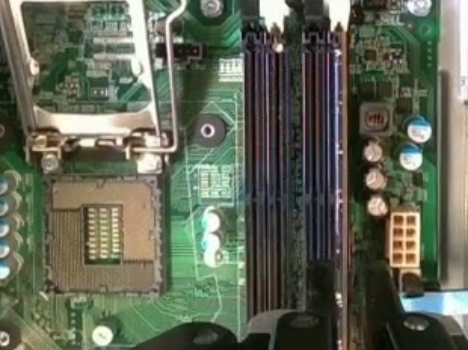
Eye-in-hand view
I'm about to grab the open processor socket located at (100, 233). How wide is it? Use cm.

~4.0 centimeters

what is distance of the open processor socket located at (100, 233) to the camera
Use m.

~0.210 meters

